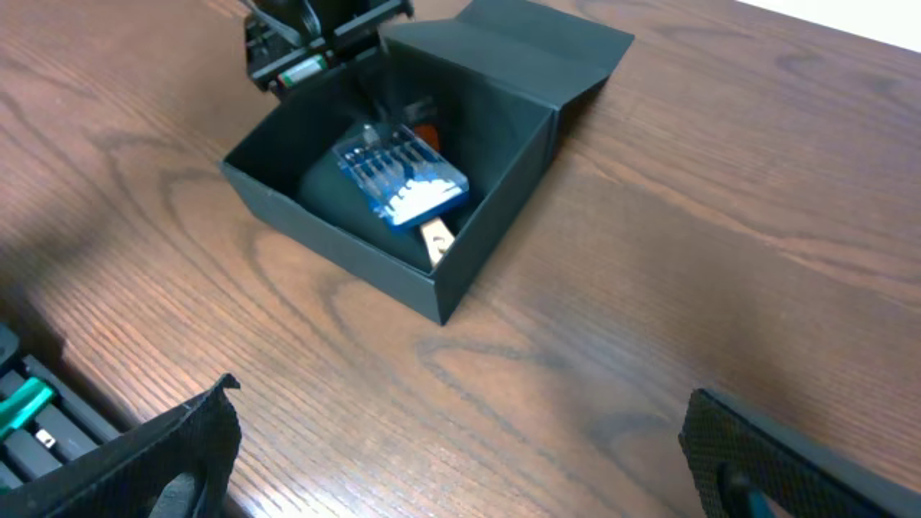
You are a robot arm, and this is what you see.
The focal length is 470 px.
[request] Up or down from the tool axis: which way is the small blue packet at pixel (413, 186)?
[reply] Down.
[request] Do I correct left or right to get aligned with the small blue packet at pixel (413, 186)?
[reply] Left.
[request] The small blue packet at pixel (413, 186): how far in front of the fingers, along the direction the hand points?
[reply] Roughly 30.0 centimetres.
